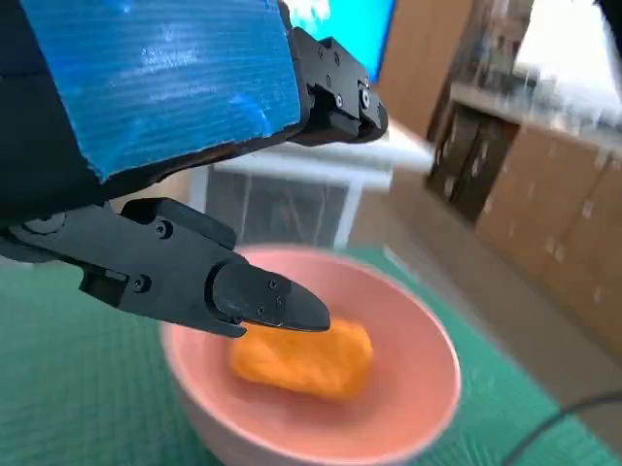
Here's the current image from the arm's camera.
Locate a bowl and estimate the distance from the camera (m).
418,383, 0.26 m

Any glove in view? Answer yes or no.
no

